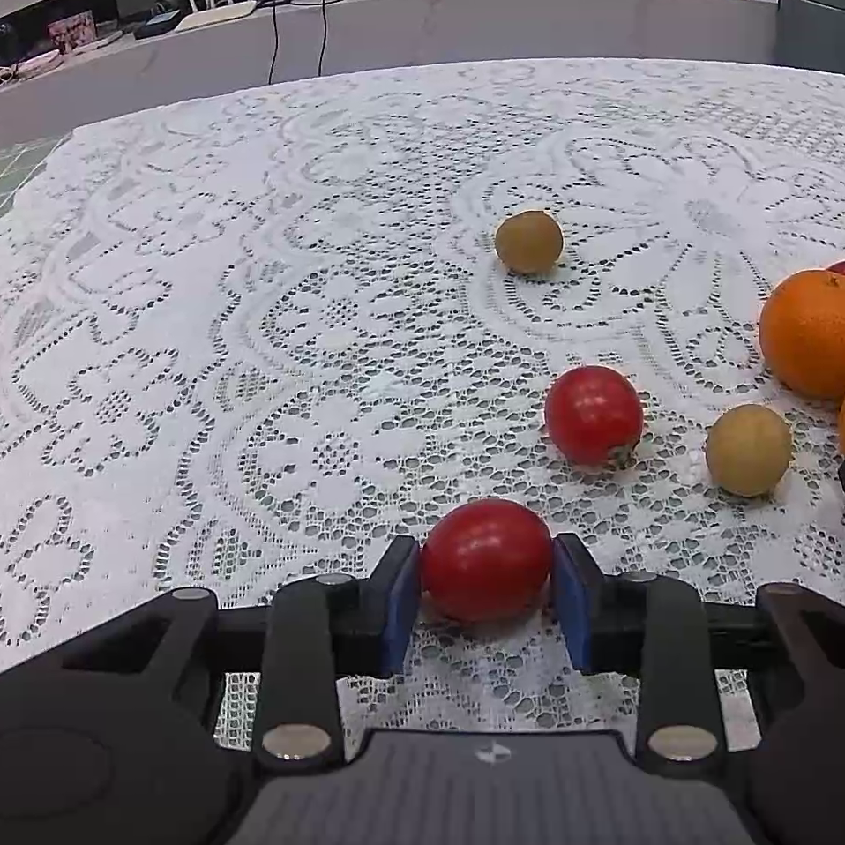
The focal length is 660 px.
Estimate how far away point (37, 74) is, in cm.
126.8
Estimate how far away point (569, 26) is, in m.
1.392
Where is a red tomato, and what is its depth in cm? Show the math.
Position in the image: (486, 559)
Endpoints: (479, 500), (492, 619)
Size in pixels = sqrt((492 - 479)**2 + (619 - 500)**2) = 120 px
Physical size ~ 2.9 cm
Distance = focal length * physical size / size in pixels = 660 * 2.9 / 120 = 15.9 cm
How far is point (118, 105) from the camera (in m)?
1.358
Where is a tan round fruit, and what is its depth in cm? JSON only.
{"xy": [751, 439], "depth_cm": 17.5}
